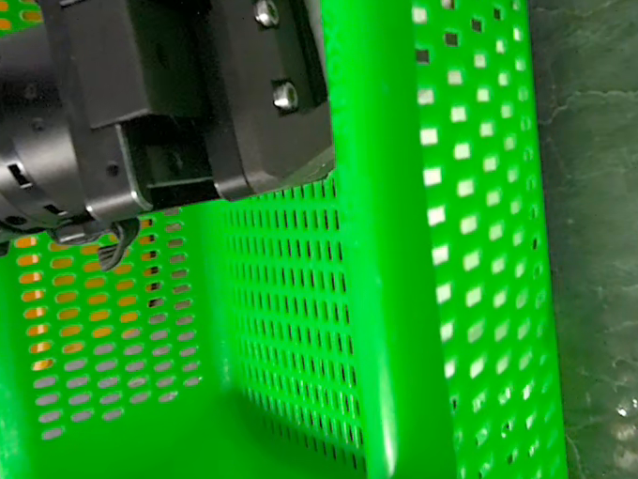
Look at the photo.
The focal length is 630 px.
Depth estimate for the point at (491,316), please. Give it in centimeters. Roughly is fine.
14

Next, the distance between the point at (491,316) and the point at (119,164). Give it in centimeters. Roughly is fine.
9

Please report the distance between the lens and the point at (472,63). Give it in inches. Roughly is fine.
6

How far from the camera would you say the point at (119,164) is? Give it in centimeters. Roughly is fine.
15

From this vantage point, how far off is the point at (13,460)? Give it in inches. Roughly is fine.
11

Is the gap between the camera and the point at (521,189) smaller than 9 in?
Yes.

